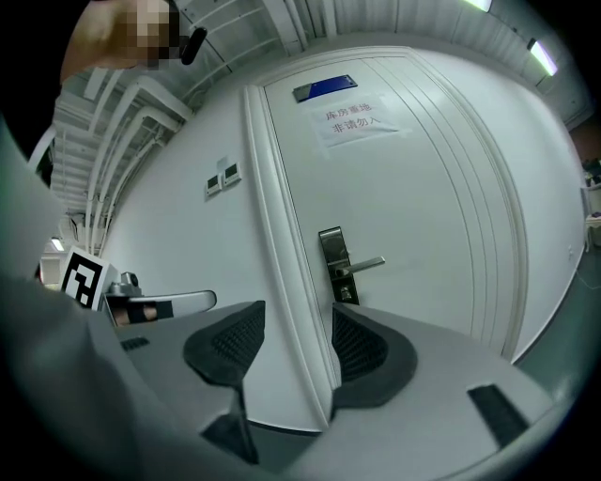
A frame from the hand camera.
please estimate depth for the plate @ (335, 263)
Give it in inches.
It's roughly 16.5 in from the lens.

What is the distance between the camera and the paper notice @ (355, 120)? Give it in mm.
Estimated at 427 mm.

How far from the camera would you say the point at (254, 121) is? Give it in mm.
Looks like 514 mm.

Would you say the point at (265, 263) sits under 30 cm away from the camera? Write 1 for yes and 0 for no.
0

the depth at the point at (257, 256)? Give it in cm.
Roughly 49.3 cm.

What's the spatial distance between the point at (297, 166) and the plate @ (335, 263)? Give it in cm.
Just about 35.9 cm.

